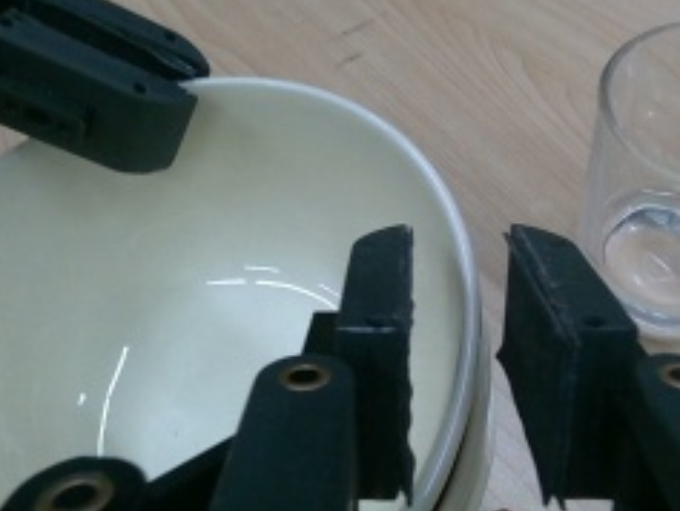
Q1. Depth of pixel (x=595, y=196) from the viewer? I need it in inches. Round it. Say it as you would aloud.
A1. Seven inches.

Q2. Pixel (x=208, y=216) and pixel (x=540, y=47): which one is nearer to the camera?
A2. Pixel (x=208, y=216).

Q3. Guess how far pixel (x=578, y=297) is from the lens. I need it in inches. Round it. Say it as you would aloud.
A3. Three inches.

